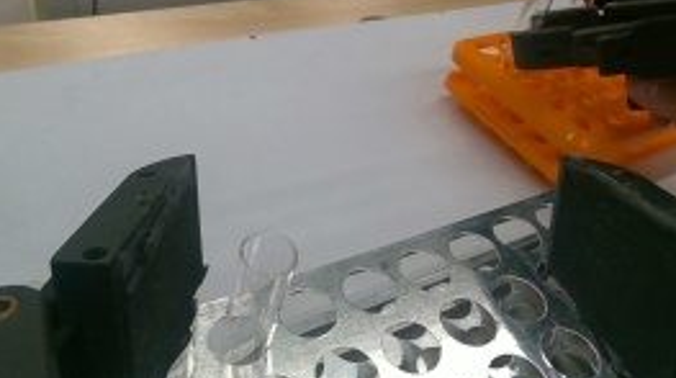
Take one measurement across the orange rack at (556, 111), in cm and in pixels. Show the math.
Physical size: about 12.8 cm
Edge pixels: (480, 37), (625, 164)
Size in pixels = sqrt((625 - 480)^2 + (164 - 37)^2) = 193 px
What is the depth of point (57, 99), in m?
0.355
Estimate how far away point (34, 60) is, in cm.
41.8
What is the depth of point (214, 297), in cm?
26.1
